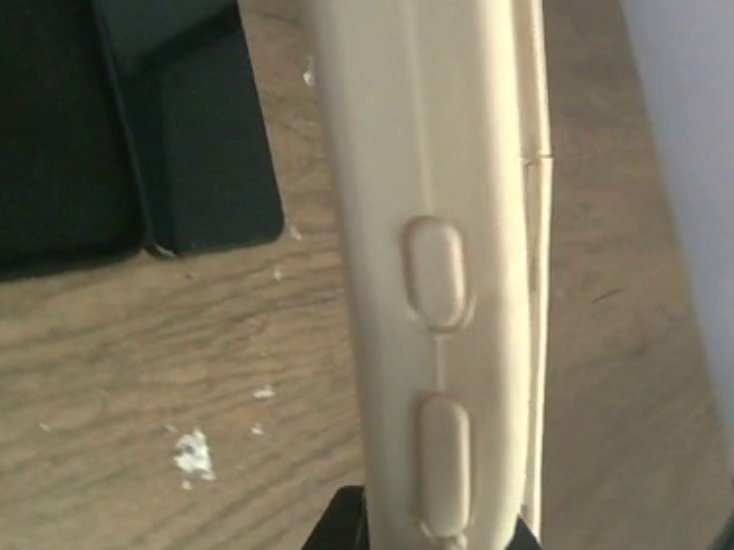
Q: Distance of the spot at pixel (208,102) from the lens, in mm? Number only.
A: 322
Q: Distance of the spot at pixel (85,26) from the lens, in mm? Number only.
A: 288
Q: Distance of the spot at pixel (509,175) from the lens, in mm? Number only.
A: 45
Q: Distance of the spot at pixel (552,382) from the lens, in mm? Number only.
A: 514
